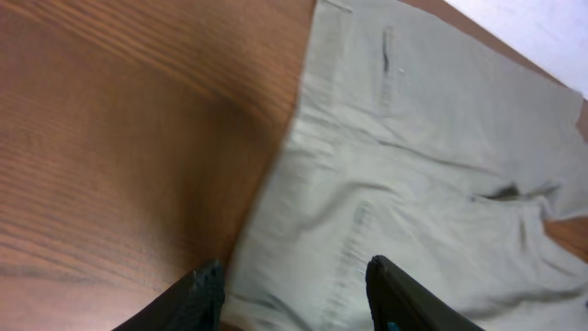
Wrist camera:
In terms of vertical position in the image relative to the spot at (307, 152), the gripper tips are further down.
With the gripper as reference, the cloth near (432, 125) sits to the right.
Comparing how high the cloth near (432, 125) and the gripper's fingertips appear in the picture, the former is higher.
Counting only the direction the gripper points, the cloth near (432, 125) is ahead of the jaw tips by 0.321 m.
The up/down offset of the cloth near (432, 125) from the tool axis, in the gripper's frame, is 0.058 m down.
